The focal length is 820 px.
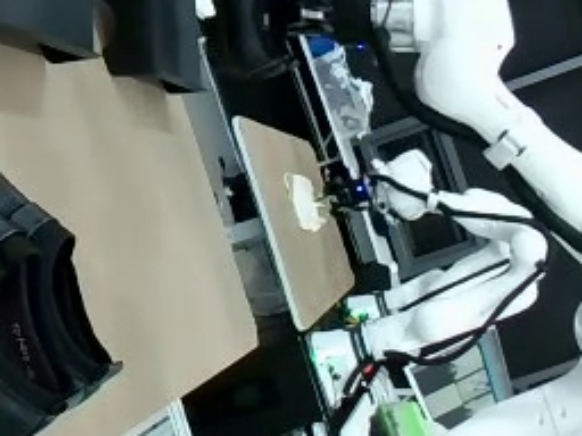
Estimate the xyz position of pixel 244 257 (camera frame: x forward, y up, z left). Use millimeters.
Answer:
(2188, -106, 122)

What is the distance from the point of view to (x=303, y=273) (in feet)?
7.49

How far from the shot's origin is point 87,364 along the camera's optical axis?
1.795 feet

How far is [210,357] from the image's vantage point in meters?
1.06

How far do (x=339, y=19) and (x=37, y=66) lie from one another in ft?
1.39

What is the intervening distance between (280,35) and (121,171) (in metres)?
0.28

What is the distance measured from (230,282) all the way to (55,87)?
1.627ft

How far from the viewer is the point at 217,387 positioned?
2.18 meters

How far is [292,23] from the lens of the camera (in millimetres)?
1063

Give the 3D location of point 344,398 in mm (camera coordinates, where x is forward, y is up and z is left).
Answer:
(2284, -505, -158)

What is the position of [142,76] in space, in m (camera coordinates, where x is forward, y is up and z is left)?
(1.061, 0.187, 0.193)

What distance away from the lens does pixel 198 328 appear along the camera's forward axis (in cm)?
104.5

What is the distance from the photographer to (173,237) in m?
1.07

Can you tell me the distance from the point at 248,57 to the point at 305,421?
4.222 ft

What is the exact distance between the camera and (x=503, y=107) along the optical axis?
0.99 metres

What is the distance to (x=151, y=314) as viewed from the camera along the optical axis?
0.92 metres
